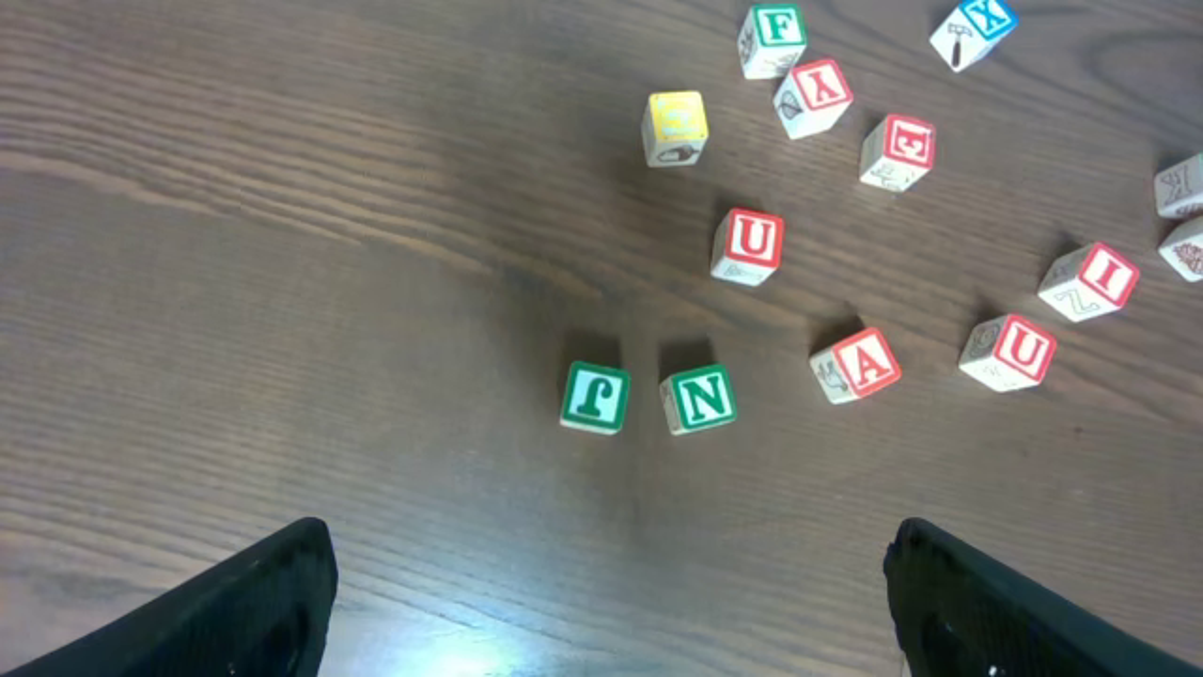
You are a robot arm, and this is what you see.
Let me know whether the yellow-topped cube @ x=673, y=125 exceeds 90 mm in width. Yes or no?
no
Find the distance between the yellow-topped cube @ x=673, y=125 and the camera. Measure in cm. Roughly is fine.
about 35 cm
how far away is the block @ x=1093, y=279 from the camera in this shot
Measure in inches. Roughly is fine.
about 14 in
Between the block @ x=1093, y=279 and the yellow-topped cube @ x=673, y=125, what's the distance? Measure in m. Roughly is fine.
about 0.26 m
